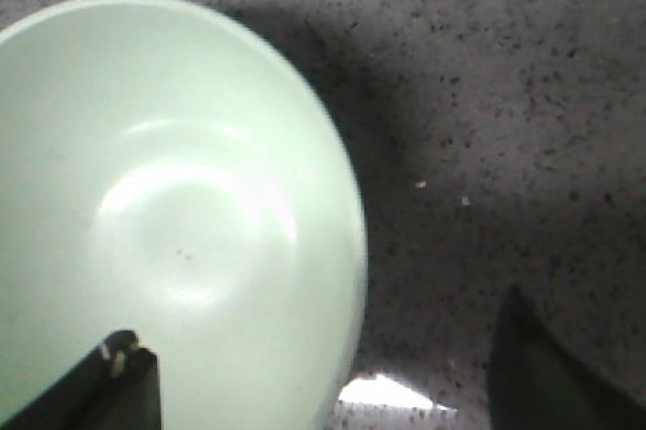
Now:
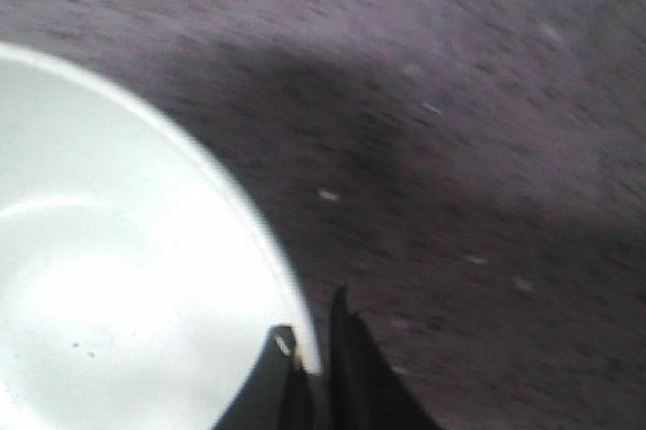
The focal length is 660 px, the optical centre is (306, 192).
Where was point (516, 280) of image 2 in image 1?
[461, 195]
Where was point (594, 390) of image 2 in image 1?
[542, 283]
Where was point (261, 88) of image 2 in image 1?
hidden
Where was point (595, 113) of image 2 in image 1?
[512, 37]
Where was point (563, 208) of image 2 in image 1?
[495, 125]
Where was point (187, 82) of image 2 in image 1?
hidden
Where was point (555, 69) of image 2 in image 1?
[472, 4]
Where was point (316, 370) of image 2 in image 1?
on the gripper
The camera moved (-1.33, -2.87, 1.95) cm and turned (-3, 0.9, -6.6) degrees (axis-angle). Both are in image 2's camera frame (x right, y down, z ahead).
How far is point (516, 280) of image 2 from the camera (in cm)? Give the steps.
Same point in image 1: (461, 195)
Lens distortion: small
Without the rotation = (461, 195) rotated by (3, -0.9, 6.6) degrees = (451, 178)
Parallax in y = 178 - 280 = -102 px
Pixels from centre = 178 - 192 = -14 px
Depth = (focal length * move down - pixels from centre * move ahead) / parallax = (660 * (-2.87) - (-14) * 1.95) / (-102) = (-1894.2 - (-27.3)) / (-102) = -1866.9 / (-102) = 18.3 cm
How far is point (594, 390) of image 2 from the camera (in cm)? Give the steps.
Same point in image 1: (542, 283)
Lens distortion: small
Without the rotation = (542, 283) rotated by (3, -0.9, 6.6) degrees = (519, 273)
Parallax in y = 273 - 390 = -117 px
Pixels from centre = 273 - 192 = 81 px
Depth = (focal length * move down - pixels from centre * move ahead) / parallax = (660 * (-2.87) - 81 * 1.95) / (-117) = (-1894.2 - 157.95) / (-117) = -2052.15 / (-117) = 17.5 cm
